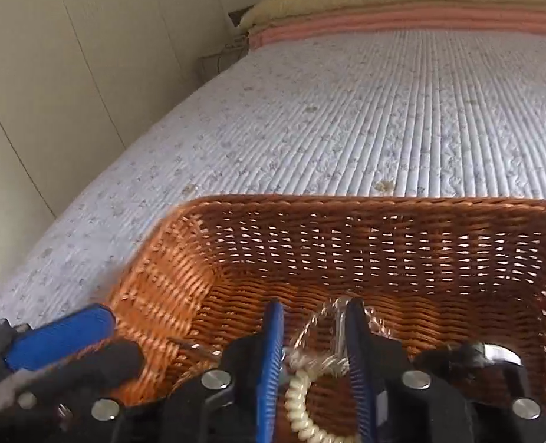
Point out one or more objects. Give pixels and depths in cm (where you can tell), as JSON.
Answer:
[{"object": "white quilted bedspread", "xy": [494, 135], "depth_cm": 34.3}, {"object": "cream coil band", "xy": [306, 423]}]

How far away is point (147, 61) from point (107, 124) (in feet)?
1.114

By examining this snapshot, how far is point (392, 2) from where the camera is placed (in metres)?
0.787

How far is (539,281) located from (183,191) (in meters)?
0.363

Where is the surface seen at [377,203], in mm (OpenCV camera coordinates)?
(62, -11, 209)

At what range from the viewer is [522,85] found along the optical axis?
1.394 ft

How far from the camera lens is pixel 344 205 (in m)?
0.218

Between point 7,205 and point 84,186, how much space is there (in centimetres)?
31.8

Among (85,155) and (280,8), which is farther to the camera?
(85,155)

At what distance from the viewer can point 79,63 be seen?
1086 mm

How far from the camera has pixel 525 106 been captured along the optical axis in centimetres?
37.8

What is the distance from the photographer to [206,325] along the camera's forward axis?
0.795ft

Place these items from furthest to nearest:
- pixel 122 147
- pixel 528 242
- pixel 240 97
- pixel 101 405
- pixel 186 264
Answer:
1. pixel 122 147
2. pixel 240 97
3. pixel 186 264
4. pixel 528 242
5. pixel 101 405

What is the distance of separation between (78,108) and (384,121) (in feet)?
3.680

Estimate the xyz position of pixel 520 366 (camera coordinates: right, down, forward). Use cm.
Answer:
(10.6, 6.4, 12.2)

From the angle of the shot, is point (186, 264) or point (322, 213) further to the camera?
point (186, 264)

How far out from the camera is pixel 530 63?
48.9 cm

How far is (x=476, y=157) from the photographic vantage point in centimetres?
31.9
